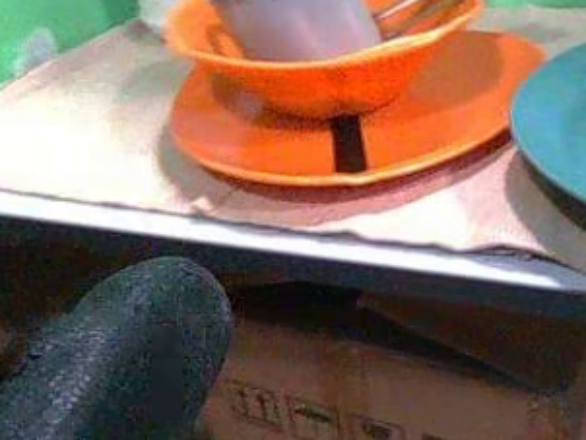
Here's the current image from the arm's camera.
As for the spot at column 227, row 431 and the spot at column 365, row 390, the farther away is the spot at column 227, row 431.
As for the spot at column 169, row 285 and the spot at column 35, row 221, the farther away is the spot at column 35, row 221.
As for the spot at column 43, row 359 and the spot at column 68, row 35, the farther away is the spot at column 68, row 35.
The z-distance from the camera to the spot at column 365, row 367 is 585 mm.
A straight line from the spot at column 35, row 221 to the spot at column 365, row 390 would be 282 mm long.
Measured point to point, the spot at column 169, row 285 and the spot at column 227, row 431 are 651 mm apart.
